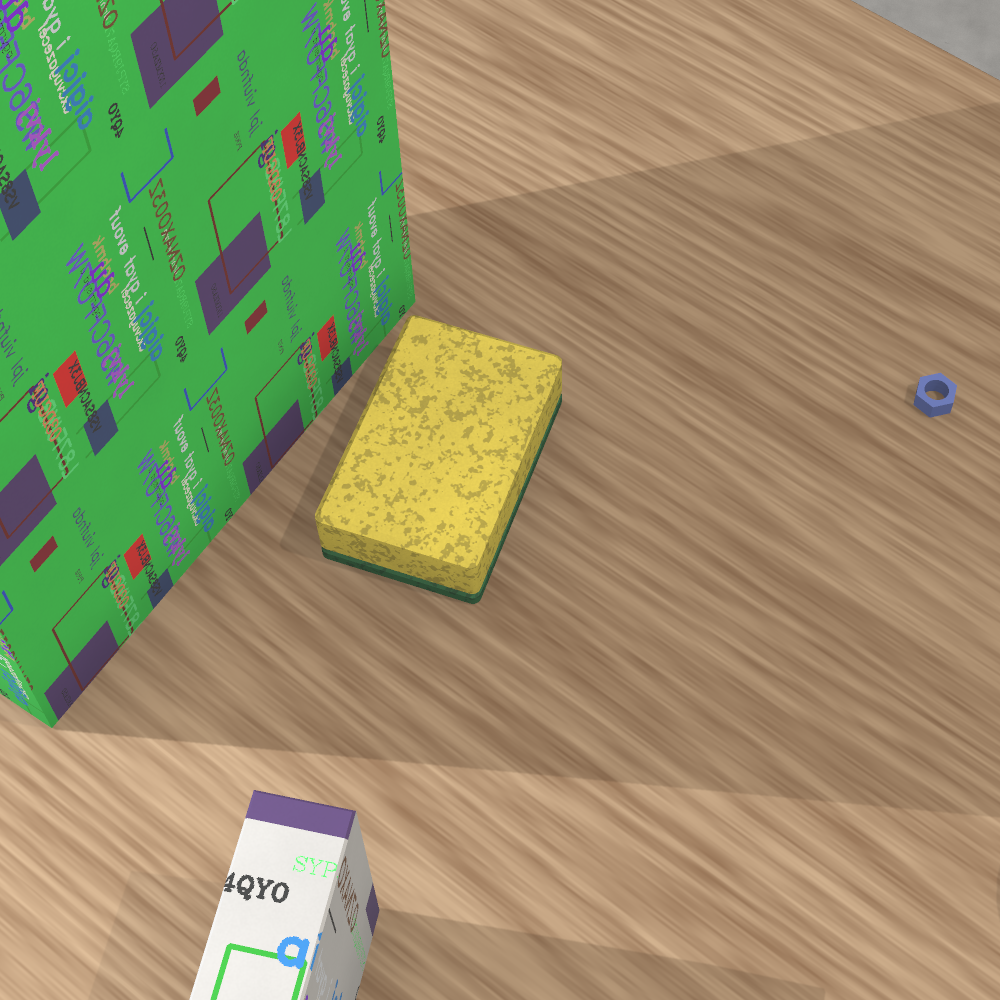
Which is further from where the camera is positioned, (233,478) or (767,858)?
(233,478)

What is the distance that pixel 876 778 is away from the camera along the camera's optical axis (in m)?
0.61

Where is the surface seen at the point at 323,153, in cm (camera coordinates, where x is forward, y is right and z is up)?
(59.5, -5.3, 10.4)

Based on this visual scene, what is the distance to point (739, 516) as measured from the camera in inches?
26.08

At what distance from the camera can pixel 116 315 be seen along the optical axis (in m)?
0.54

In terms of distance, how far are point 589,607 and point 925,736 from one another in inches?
4.50

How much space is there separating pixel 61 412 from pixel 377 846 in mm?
168

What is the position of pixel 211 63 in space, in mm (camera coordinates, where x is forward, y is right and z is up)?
(518, -76, 114)

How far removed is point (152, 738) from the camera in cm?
62.7

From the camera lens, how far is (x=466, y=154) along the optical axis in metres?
0.74

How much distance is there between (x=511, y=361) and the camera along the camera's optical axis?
66.3 cm

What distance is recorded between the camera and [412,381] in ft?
2.17

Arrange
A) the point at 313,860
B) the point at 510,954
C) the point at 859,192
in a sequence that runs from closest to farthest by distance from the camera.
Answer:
the point at 313,860
the point at 510,954
the point at 859,192

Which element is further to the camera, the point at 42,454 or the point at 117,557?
the point at 117,557

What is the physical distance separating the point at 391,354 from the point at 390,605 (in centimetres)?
8.6

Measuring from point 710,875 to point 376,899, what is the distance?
101mm

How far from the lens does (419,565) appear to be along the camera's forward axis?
0.64 m

